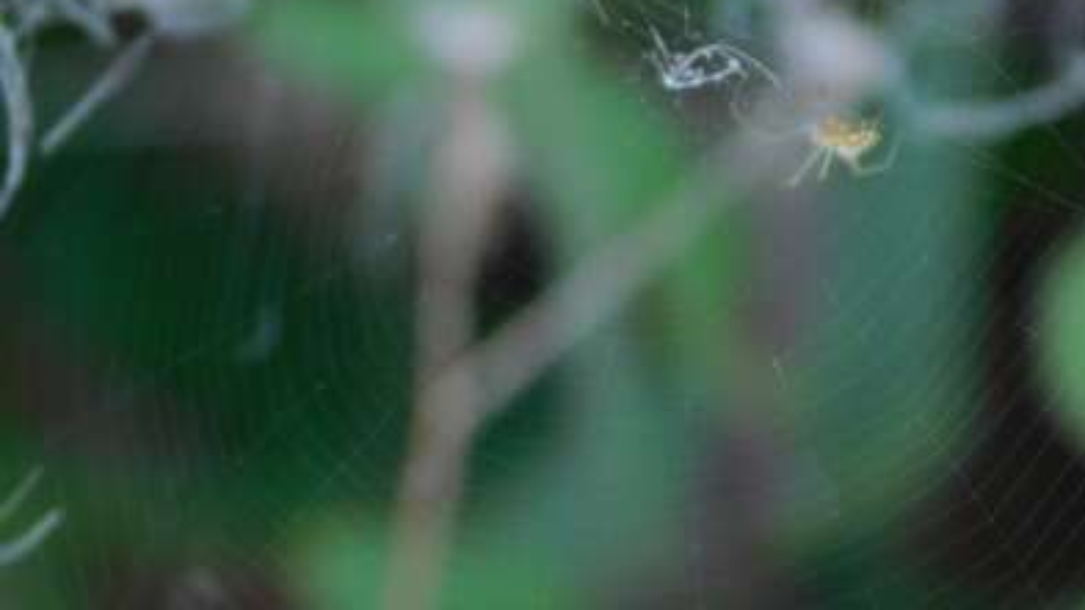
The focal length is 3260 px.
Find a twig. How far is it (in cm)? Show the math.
Location: (611, 277)
Endpoints: (476, 407), (766, 153)
Apparent span = sqrt((766 - 476)**2 + (407 - 153)**2) = 386 px
Physical span ~ 3.3 cm
Distance from the camera = focal length * physical span / apparent span = 3260 * 3.3 / 386 = 27.9 cm
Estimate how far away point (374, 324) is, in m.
0.296
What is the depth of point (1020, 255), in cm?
27.9
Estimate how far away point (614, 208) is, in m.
0.278
